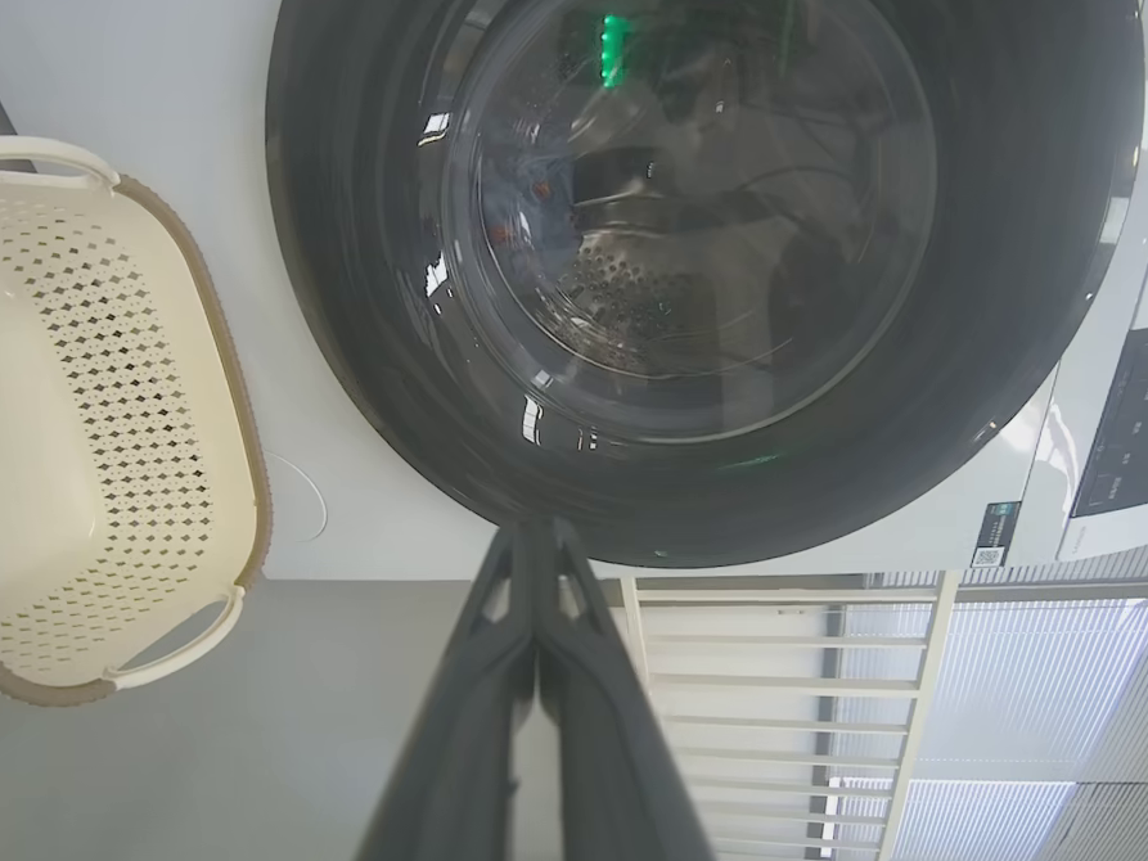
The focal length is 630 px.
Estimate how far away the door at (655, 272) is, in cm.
36.0
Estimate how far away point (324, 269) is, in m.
0.40
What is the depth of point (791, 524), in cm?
42.7
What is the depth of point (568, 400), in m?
0.47
